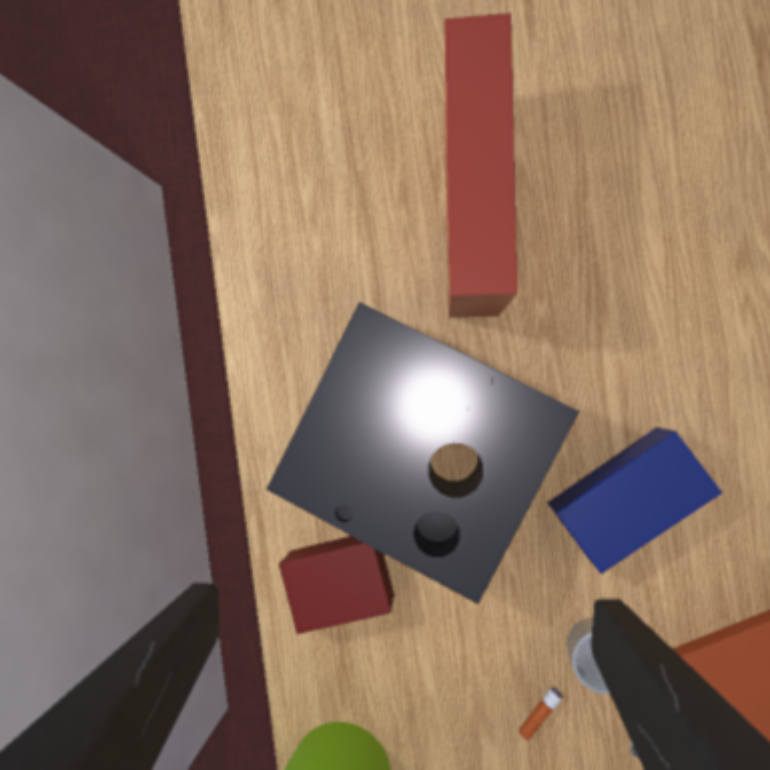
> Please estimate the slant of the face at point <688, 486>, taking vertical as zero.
90°
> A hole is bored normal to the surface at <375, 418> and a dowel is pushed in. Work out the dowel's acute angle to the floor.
90°
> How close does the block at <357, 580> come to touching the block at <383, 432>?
0.007 m
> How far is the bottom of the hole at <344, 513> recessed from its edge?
0.008 m
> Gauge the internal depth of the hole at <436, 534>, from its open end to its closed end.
0.040 m
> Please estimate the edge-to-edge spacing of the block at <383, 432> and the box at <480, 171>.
0.024 m
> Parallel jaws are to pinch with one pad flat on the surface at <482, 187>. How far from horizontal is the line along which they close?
90°
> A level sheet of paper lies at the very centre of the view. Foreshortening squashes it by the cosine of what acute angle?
6°
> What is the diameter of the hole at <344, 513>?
0.013 m
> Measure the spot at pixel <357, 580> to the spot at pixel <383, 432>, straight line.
0.121 m
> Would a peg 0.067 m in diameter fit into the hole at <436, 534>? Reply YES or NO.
NO
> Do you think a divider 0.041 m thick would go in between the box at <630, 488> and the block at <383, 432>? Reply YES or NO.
NO
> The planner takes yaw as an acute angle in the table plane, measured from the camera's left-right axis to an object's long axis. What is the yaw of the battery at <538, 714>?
54°
